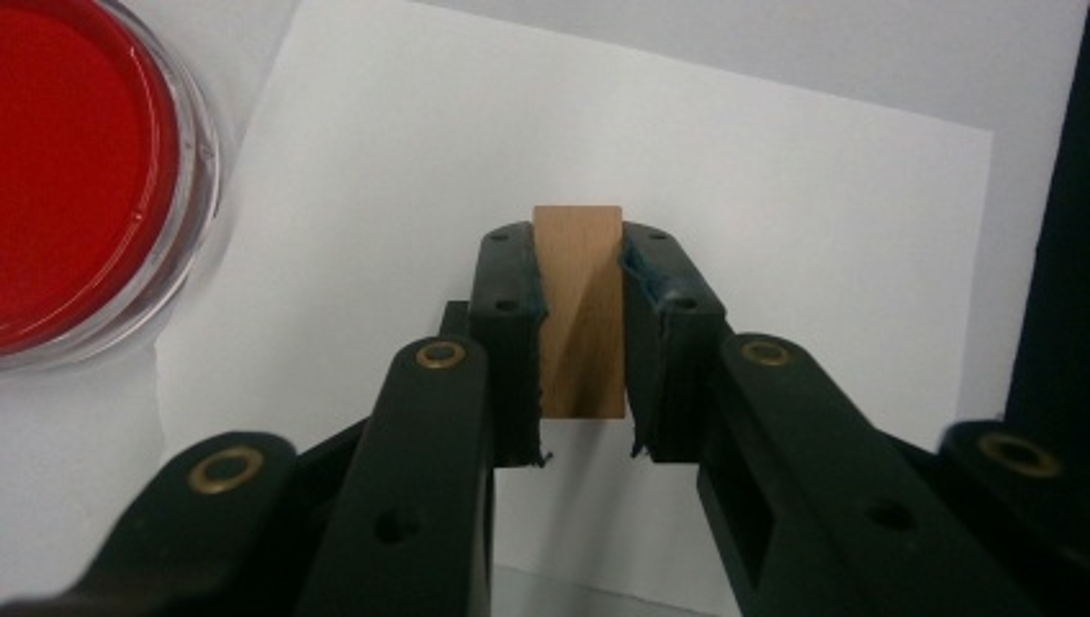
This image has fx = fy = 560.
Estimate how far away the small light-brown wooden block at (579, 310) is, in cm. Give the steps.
Real span ≈ 3.8 cm
Edge pixels: (577, 206), (582, 416)
Span in the image = √((582 − 577)² + (416 − 206)²) = 210 px
Depth = focal length × real span / span in the image = 560 × 3.8 / 210 = 10.1 cm
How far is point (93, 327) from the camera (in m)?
0.104
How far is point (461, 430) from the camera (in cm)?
6.2
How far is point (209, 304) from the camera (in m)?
0.114
